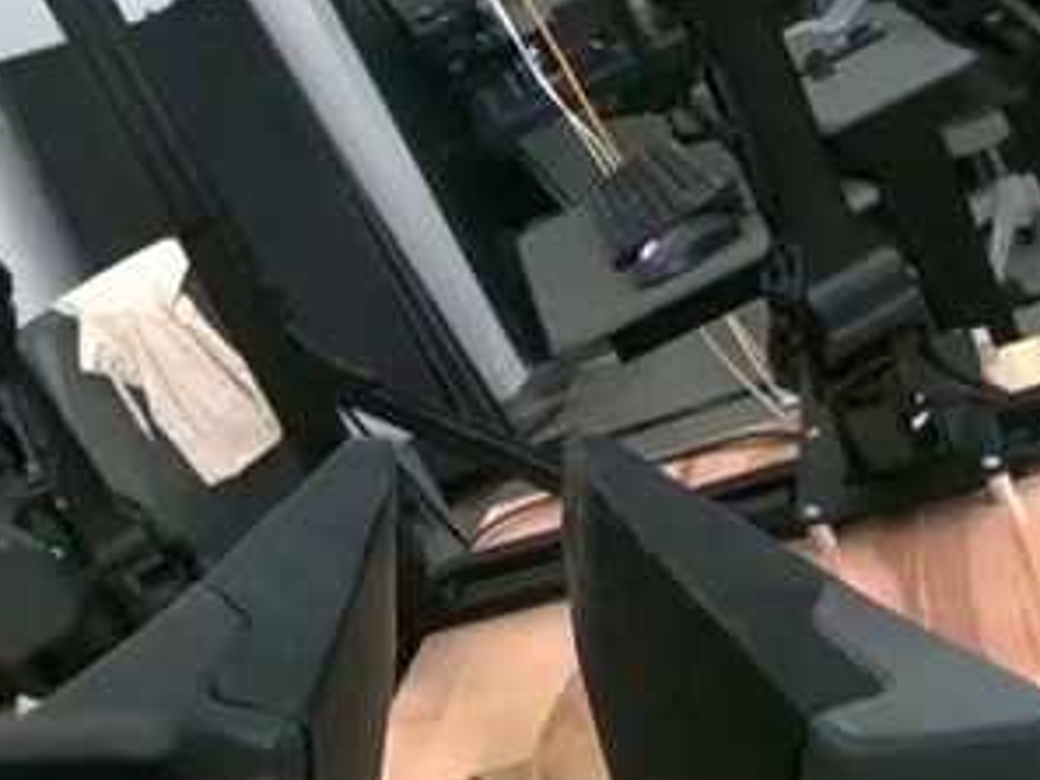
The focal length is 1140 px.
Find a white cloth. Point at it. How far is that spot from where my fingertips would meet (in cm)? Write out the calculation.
Where the fingertips would meet: pixel (496, 481), depth ≈ 10.9 cm
White cloth: pixel (148, 344), depth ≈ 204.6 cm
Ahead = object depth - fingertip depth = 204.6 - 10.9 = 193.7 cm
Right of the fingertips ≈ -43.6 cm
Down from the fingertips ≈ 8.4 cm
Distance = sqrt(ahead^2 + right^2 + down^2) = sqrt(193.7^2 + (-43.6)^2 + 8.4^2) = 198.7 cm
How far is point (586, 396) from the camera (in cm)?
337.6
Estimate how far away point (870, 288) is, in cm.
67.2
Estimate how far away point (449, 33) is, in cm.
362.1
